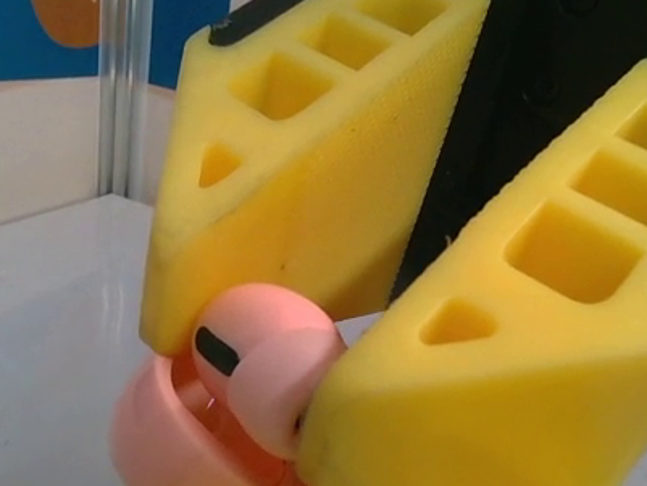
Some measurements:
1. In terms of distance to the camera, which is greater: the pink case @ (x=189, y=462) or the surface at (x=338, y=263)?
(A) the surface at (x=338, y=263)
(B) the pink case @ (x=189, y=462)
(A) the surface at (x=338, y=263)
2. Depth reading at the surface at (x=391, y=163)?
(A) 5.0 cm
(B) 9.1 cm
(B) 9.1 cm
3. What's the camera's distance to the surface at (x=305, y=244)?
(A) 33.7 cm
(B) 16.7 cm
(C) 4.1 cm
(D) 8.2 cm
(D) 8.2 cm
